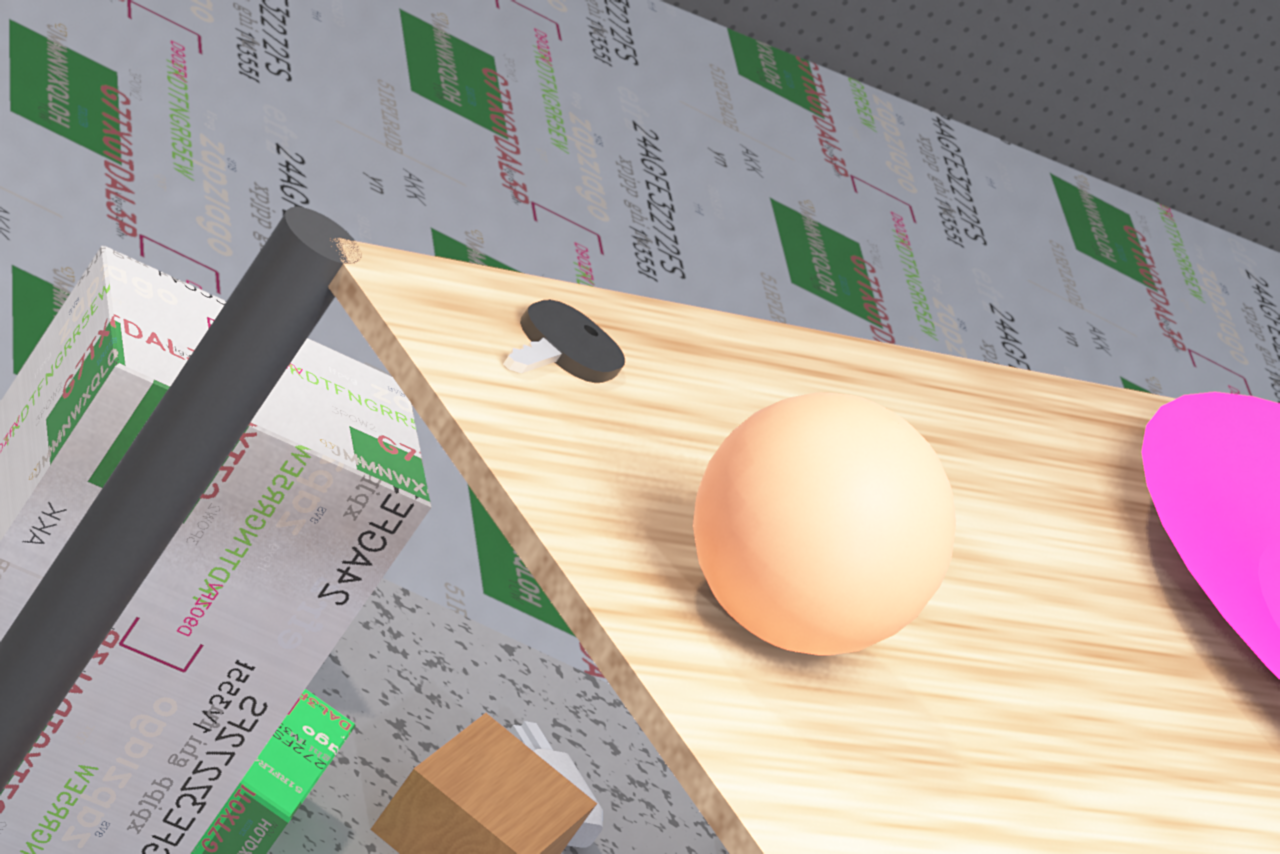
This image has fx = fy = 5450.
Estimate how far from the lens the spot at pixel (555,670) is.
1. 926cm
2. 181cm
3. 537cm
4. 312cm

2.

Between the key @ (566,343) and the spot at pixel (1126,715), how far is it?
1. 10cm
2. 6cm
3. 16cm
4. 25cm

3.

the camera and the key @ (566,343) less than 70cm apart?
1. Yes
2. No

2.

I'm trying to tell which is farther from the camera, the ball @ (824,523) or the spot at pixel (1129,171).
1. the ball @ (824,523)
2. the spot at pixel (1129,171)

2.

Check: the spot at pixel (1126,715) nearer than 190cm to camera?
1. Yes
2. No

1.

